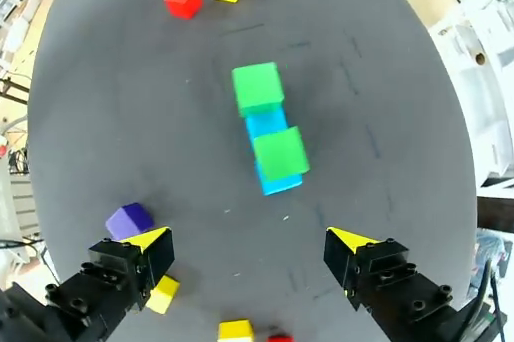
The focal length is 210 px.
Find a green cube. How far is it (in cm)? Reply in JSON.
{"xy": [280, 151], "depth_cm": 13.3}
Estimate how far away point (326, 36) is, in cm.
20.1
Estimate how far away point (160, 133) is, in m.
0.190
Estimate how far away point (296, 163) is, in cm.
13.3
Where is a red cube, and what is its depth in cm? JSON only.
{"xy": [184, 1], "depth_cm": 17.1}
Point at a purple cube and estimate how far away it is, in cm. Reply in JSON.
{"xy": [131, 221], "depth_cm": 15.4}
